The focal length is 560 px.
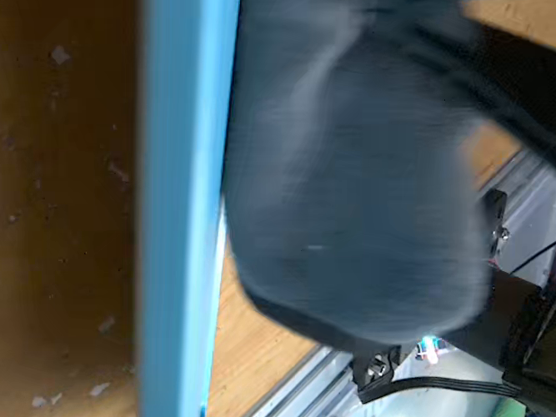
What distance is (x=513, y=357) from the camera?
427mm

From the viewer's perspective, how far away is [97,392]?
0.23 metres

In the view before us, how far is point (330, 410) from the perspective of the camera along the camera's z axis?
41.6cm

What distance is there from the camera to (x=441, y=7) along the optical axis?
0.512 feet

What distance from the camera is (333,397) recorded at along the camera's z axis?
16.29 inches

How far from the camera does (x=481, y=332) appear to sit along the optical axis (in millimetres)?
442

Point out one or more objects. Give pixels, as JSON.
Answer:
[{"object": "slab", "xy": [188, 130]}]

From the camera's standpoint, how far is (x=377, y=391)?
0.45m
